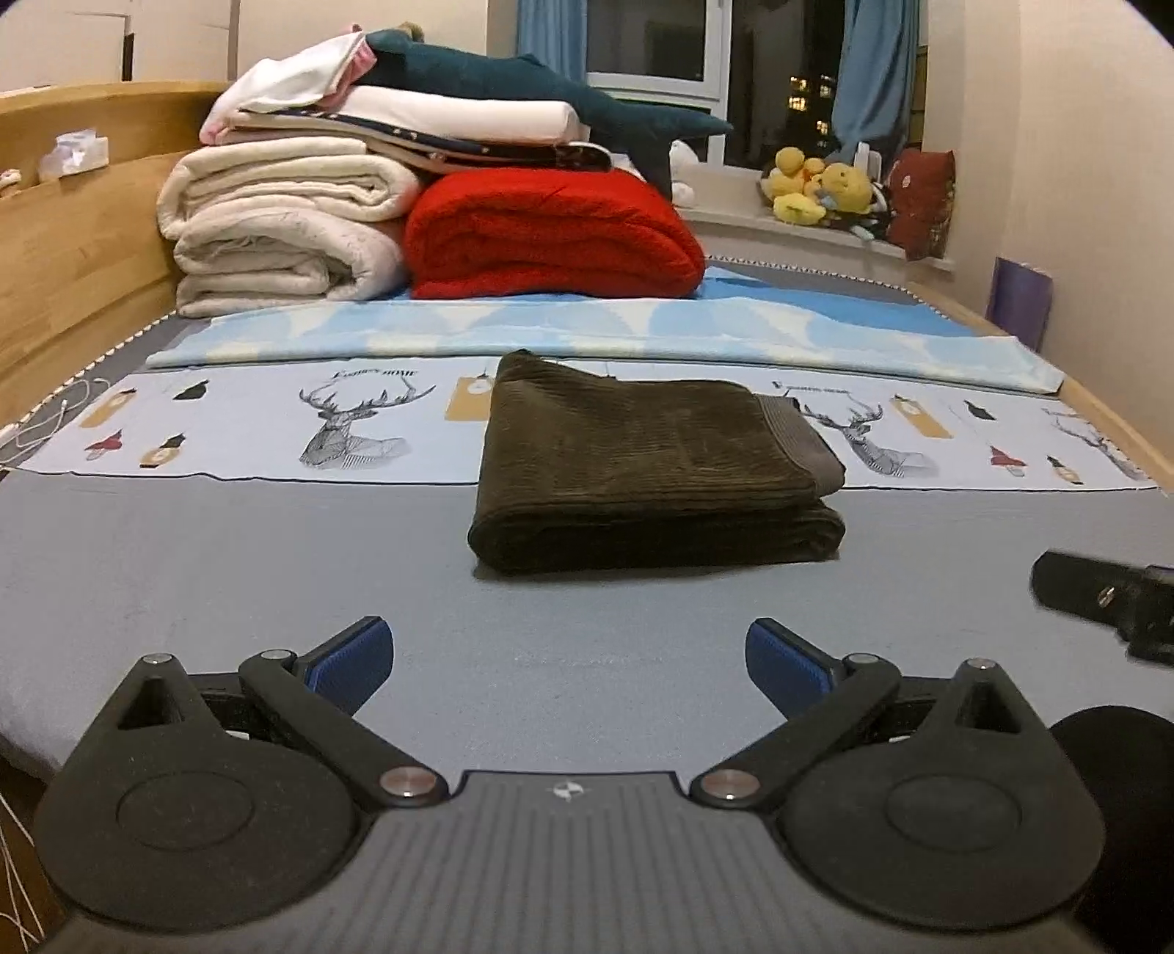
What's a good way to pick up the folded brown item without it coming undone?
Support it from below and keep it level.
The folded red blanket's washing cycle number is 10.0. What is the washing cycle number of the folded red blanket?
10.0
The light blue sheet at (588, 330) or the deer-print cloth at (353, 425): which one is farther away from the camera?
the light blue sheet
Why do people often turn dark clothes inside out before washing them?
It helps reduce fading and wear on the outer side of the fabric.
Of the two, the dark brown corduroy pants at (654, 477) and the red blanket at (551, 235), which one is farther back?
the red blanket
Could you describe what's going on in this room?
A gripper faces a bed with a folded dark brown ribbed garment lying on it. Behind that are layered cloths and a pile of folded bedding, with soft toys on the sill of a window. It looks dark outside.
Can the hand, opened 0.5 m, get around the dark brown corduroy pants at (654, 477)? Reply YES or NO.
YES
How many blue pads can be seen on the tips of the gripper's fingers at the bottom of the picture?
There are two blue pads.
